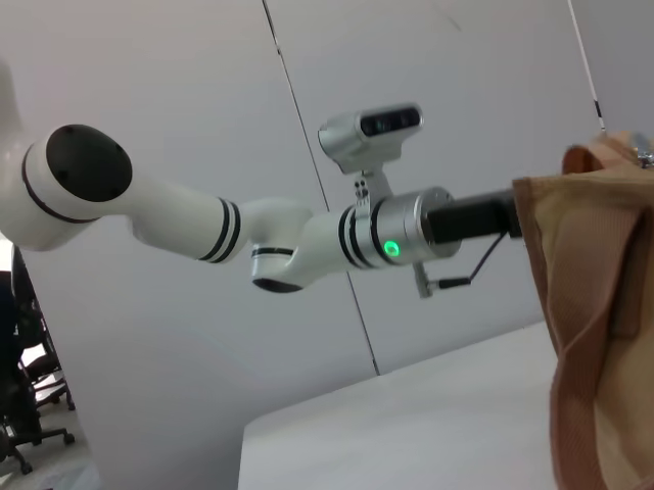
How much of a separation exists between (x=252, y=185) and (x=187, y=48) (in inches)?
7.59

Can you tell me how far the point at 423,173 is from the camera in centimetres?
85.1

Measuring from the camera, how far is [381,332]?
85.4cm

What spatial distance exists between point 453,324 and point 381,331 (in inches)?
4.02

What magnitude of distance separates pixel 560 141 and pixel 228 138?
1.506 feet

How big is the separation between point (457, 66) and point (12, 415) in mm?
2756

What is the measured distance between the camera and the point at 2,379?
2.583 meters

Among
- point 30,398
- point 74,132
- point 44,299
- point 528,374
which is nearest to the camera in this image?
point 74,132

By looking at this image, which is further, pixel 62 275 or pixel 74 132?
pixel 62 275

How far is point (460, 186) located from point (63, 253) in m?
0.531

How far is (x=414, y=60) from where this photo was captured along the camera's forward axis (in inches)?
33.08

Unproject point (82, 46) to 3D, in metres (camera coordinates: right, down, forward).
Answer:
(-0.317, -0.253, 0.787)

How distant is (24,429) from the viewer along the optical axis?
2.907 meters

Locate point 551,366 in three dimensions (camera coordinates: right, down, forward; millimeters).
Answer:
(243, 135, 698)

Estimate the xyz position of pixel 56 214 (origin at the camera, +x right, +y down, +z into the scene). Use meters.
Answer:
(-0.201, -0.023, 0.453)

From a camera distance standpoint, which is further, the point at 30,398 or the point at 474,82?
the point at 30,398

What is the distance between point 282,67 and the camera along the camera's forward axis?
81.9 cm

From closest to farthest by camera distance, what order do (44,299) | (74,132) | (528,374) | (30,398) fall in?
1. (74,132)
2. (528,374)
3. (44,299)
4. (30,398)

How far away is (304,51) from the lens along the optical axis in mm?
821

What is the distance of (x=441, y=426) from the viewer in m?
0.624

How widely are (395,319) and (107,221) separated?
1.324ft

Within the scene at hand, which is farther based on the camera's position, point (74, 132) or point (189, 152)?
point (189, 152)

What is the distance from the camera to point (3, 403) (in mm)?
2681
